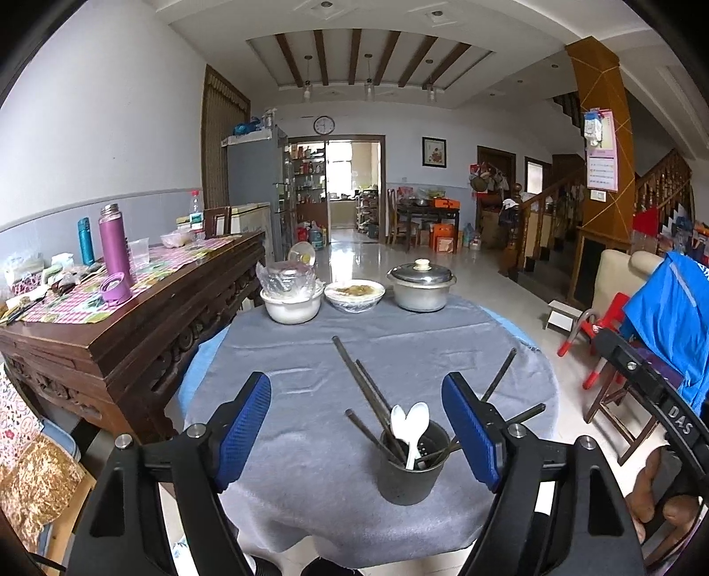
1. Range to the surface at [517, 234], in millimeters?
2894 mm
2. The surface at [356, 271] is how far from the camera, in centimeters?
327.2 cm
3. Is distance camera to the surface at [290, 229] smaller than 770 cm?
yes
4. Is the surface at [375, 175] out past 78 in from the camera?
yes
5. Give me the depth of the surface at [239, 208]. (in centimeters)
176.0 cm
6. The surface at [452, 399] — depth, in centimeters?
10.3 cm
